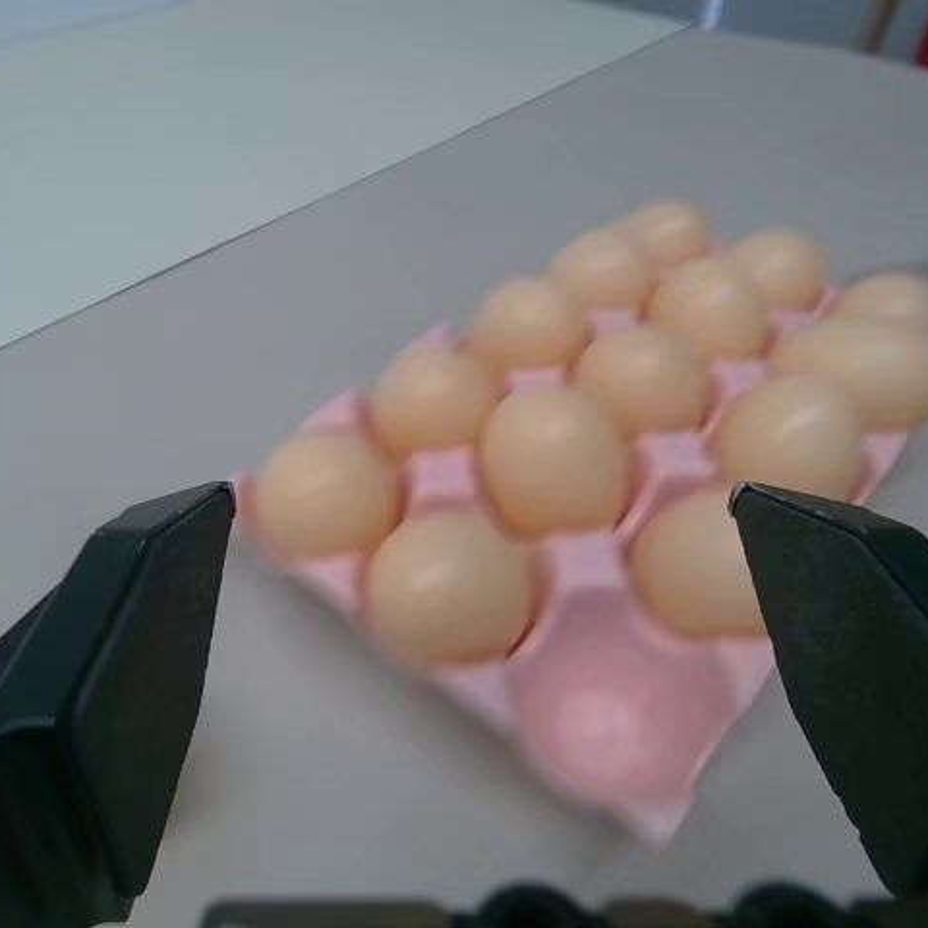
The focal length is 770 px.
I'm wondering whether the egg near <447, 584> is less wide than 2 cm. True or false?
False.
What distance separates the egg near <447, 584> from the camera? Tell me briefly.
Along the camera's viewing axis, the egg near <447, 584> is 0.163 m out.
